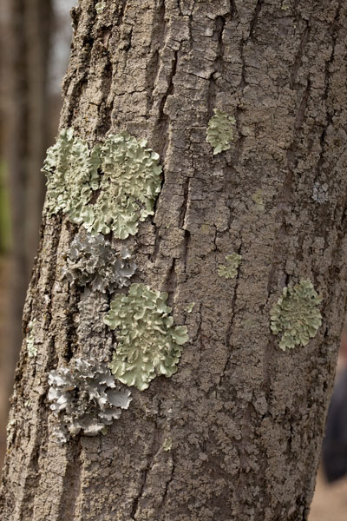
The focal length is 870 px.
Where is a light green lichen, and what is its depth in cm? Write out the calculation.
Position in the image: (106, 176)
Opposite edges: (42, 169), (157, 194)
Size in pixels = sqrt((157 - 42)**2 + (194 - 169)**2) = 118 px
Physical size ~ 10.0 cm
Distance from the camera = focal length * physical size / size in pixels = 870 * 10.0 / 118 = 73.7 cm
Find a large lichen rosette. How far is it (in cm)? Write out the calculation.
Position in the image: (144, 336)
Opposite edges: (140, 284), (147, 386)
Size in pixels = sqrt((147 - 140)**2 + (386 - 284)**2) = 102 px
Physical size ~ 8.7 cm
Distance from the camera = focal length * physical size / size in pixels = 870 * 8.7 / 102 = 74.2 cm
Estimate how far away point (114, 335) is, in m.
0.738
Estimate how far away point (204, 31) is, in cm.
71.7
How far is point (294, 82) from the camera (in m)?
0.728
